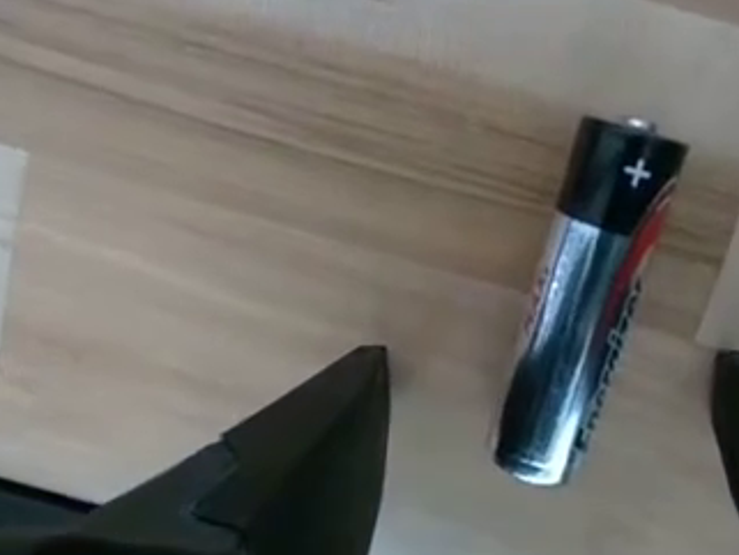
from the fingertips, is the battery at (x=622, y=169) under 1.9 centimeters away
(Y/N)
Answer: N.
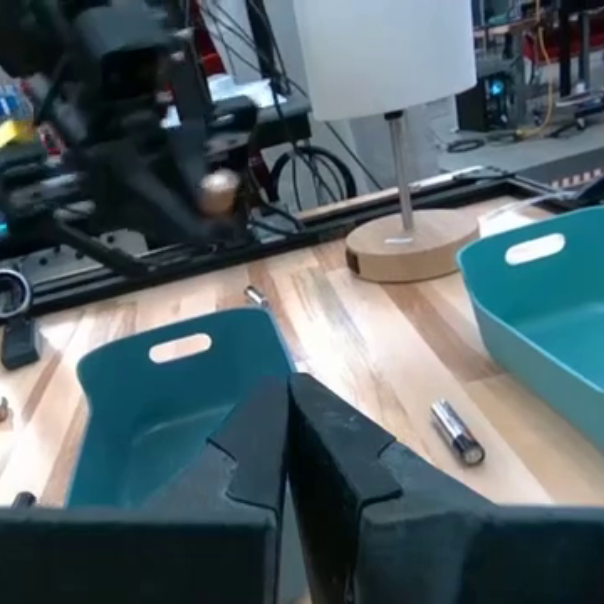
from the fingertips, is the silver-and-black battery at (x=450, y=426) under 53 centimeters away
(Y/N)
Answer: Y.
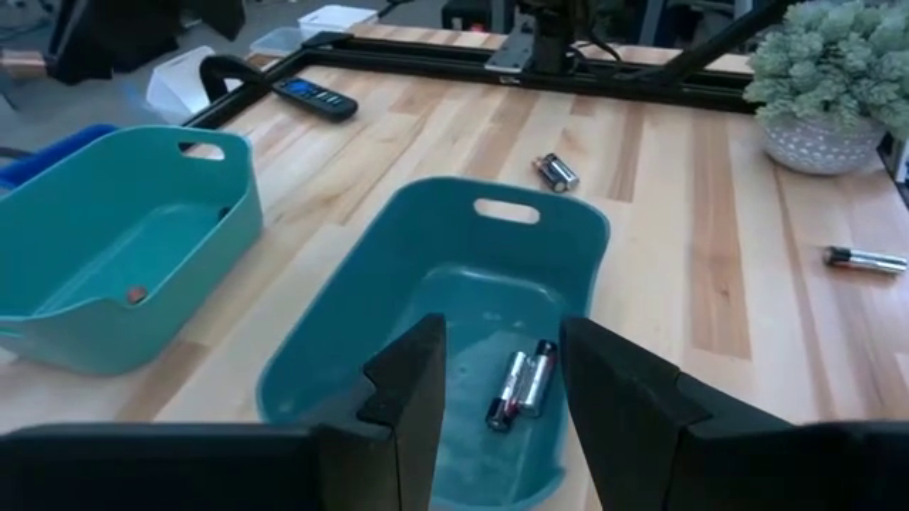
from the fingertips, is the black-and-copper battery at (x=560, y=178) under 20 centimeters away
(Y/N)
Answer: N.
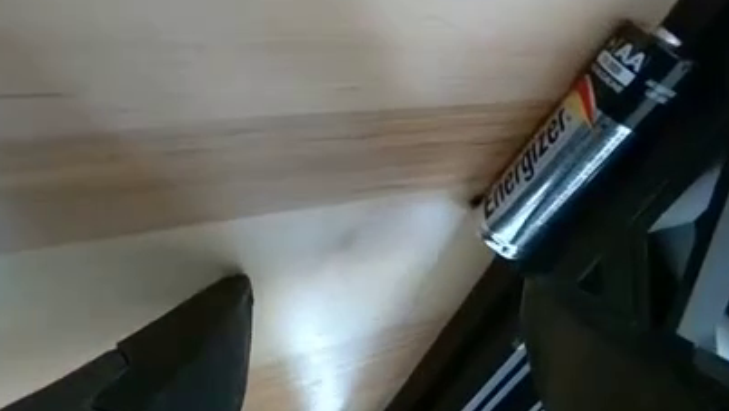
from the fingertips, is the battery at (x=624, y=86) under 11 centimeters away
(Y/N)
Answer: Y.
